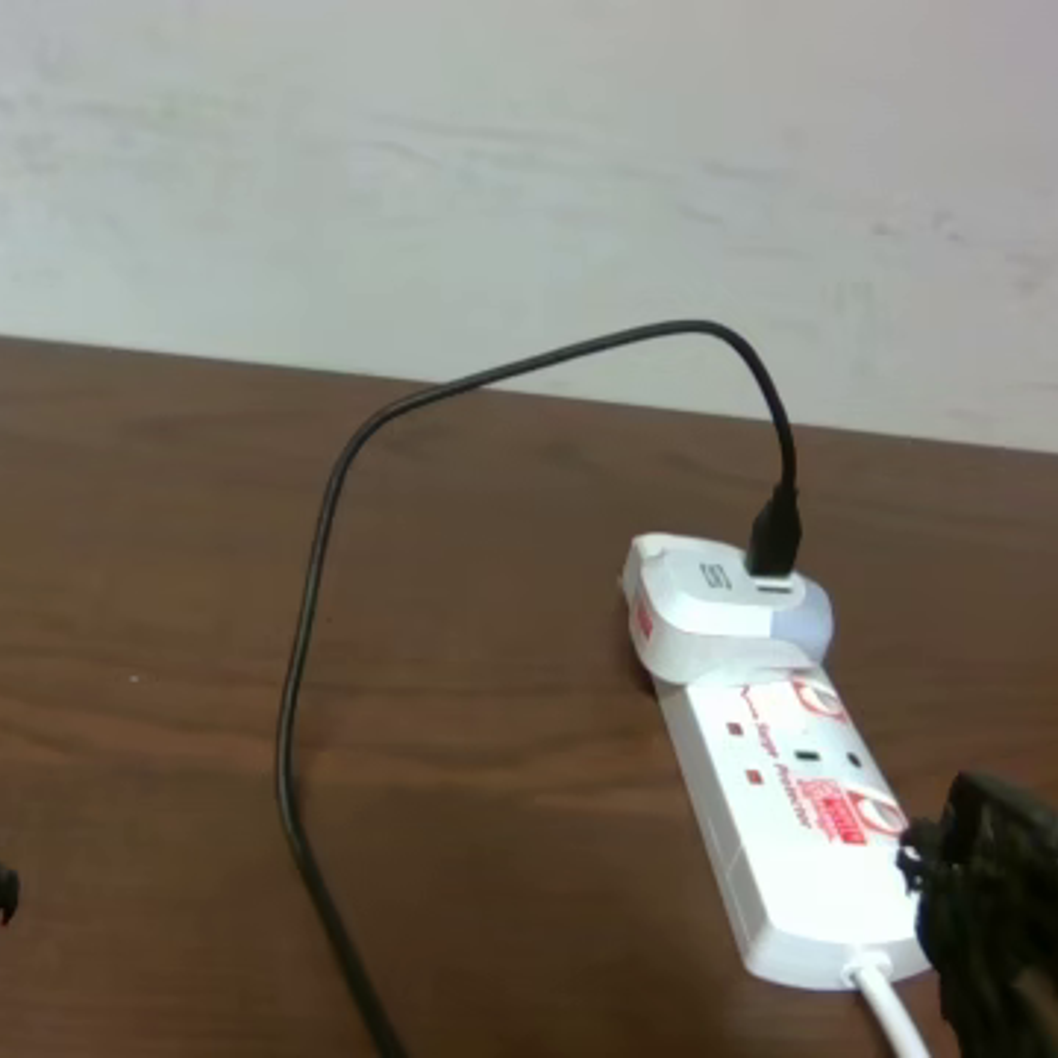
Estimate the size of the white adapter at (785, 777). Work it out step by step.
True size ≈ 15.7 cm
Opposite edges: (703, 540), (857, 985)
Apparent size = √((857 − 703)² + (985 − 540)²) = 471 px
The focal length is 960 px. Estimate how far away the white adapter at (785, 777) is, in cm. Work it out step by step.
Depth = focal length × true size / apparent size = 960 × 15.7 / 471 = 32.0 cm
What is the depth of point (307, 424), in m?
0.536
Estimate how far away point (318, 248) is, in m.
0.574
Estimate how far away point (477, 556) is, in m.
0.436
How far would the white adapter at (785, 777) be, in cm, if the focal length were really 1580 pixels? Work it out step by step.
Depth = focal length × true size / apparent size = 1580 × 15.7 / 471 = 52.7 cm
